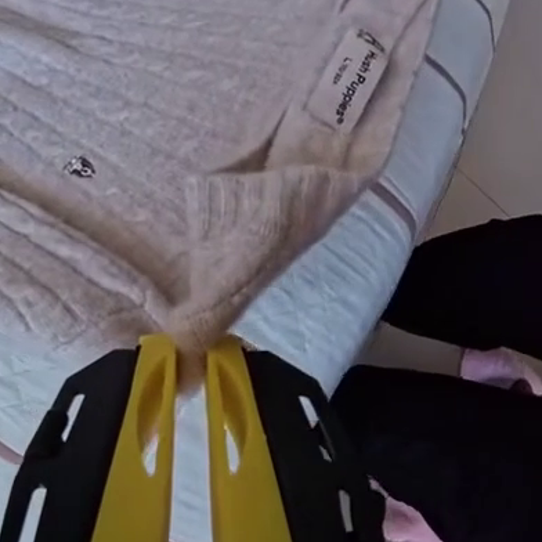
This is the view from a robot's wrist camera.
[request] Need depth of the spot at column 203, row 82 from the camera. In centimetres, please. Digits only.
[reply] 33
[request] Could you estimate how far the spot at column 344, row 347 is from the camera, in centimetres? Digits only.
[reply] 33
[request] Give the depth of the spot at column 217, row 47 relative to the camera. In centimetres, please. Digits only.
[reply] 34
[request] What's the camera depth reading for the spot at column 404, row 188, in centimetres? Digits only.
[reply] 36
